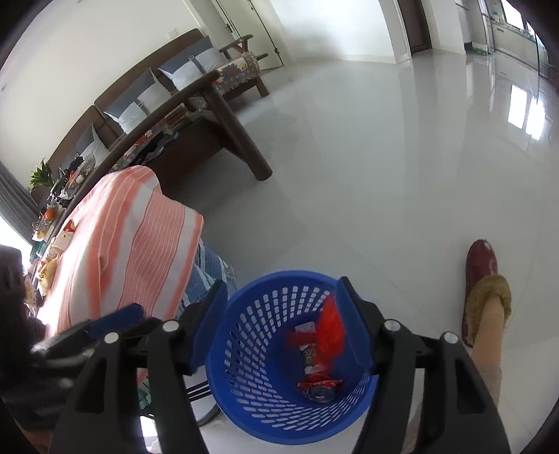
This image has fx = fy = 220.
Which sits closer to the camera, point [408, 105] or point [287, 377], in this frame? Return JSON. Answer: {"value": "point [287, 377]"}
Could you check if point [423, 107] is closer to the camera than 60 inches? Return JSON. Answer: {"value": true}
Measured from the camera, is point [383, 160] farther than point [107, 222]? Return JSON. Answer: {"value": true}
How far off is point [313, 138] from whoever took this picture, in inches? Return JSON. Answer: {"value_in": 34.8}
